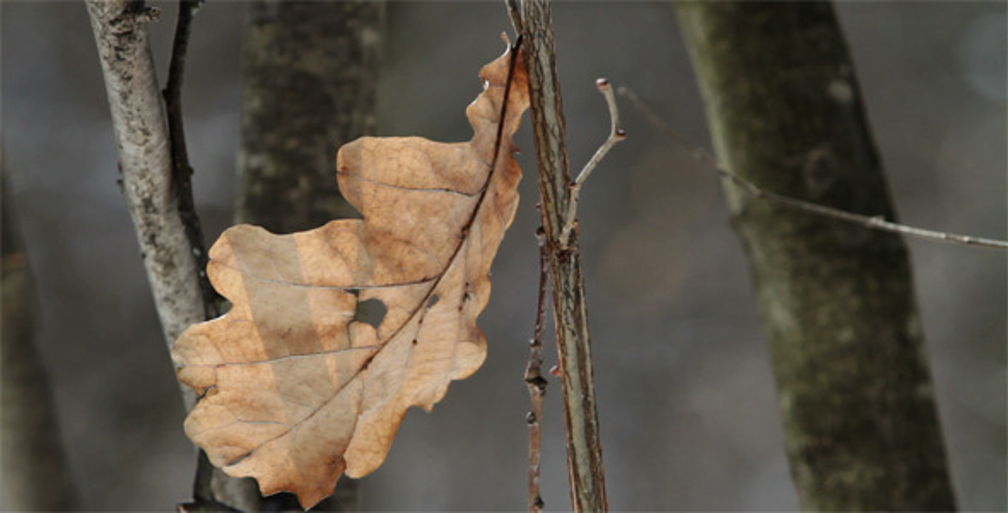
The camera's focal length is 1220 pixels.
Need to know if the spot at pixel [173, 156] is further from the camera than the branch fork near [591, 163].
Yes.
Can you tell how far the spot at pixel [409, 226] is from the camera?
0.293 meters.
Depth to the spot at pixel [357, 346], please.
0.292 meters.
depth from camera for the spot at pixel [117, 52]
0.288 meters.
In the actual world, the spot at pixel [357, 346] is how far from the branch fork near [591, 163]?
0.075 meters.
